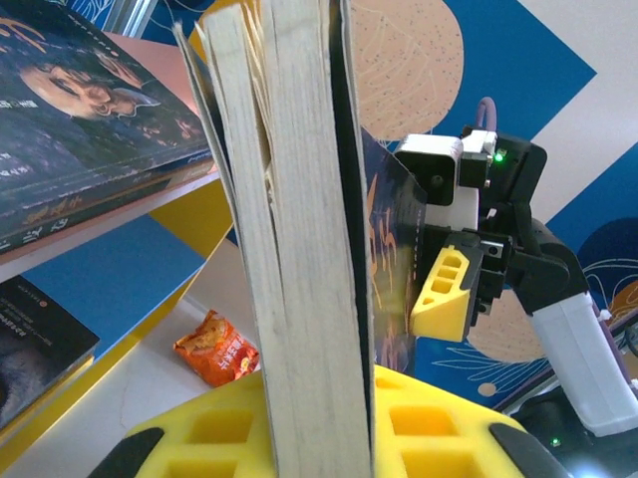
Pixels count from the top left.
Comparing the spot at pixel (445, 37) and the spot at pixel (76, 336), the more distant object is the spot at pixel (445, 37).
Weighing the spot at pixel (160, 142) against the spot at pixel (602, 349) for camera distance, the nearer is the spot at pixel (160, 142).
Looking at the spot at pixel (571, 420) and the spot at pixel (400, 427), what sits nearer the lens is the spot at pixel (400, 427).
From the viewpoint of this photo, the spot at pixel (200, 169) is 11 inches away.
The distance separating the spot at pixel (571, 420) and the spot at pixel (76, 336) is roughly 21 inches.
